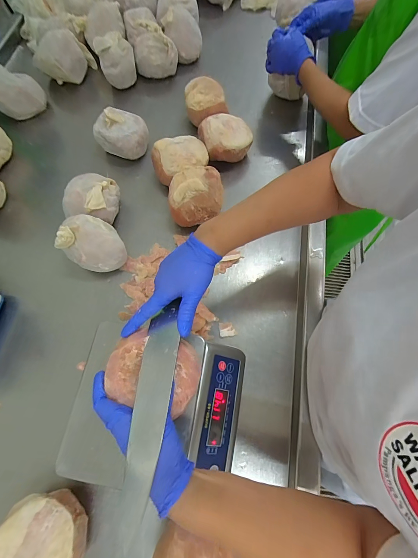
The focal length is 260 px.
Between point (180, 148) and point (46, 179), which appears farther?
point (46, 179)

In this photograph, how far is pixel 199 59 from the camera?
0.936 meters

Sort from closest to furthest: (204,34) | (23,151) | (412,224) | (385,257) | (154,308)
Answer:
1. (412,224)
2. (385,257)
3. (154,308)
4. (23,151)
5. (204,34)

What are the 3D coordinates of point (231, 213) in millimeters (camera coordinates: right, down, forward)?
(31, -91, 369)

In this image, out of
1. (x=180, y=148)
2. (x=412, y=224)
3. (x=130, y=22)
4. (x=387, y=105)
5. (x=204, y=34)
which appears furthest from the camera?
(x=204, y=34)

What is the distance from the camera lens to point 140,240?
0.659 meters

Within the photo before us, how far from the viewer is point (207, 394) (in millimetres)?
433

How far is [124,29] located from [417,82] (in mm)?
955

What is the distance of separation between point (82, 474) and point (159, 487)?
0.180m

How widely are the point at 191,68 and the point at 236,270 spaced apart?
0.788m

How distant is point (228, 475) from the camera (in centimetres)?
29.8

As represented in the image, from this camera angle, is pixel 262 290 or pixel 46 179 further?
pixel 46 179

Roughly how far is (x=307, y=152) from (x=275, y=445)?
0.745 metres

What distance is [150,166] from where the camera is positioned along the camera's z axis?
72.9 centimetres

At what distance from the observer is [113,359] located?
0.344 meters

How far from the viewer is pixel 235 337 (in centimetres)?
53.6

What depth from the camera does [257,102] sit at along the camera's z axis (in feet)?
3.241

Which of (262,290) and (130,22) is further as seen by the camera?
(130,22)

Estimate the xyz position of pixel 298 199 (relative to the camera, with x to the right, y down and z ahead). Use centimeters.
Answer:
(12.0, -10.7, 35.3)

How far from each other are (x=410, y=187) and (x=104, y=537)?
2.147 ft

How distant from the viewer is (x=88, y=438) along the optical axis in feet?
1.299

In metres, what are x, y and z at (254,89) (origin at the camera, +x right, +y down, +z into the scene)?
(0.167, -0.703, 0.976)

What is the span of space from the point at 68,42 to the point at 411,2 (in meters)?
0.898
